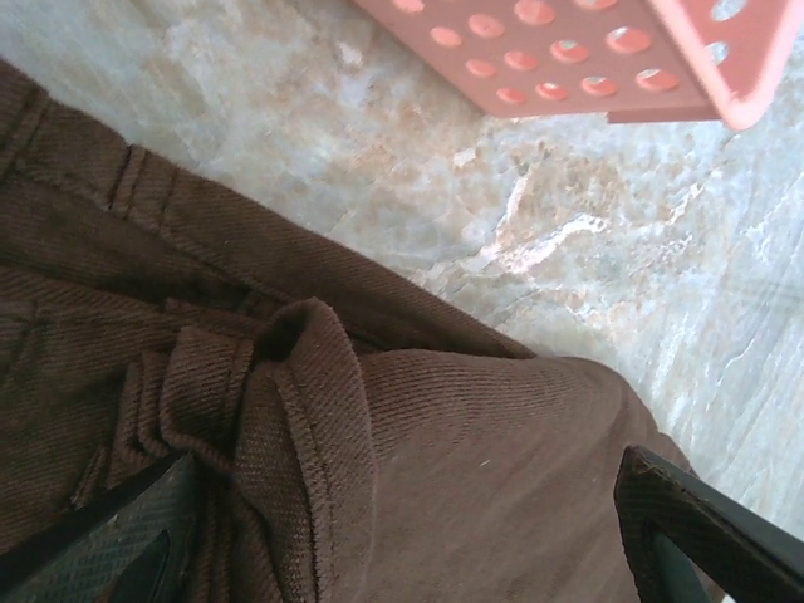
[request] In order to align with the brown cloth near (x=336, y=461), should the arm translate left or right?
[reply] left
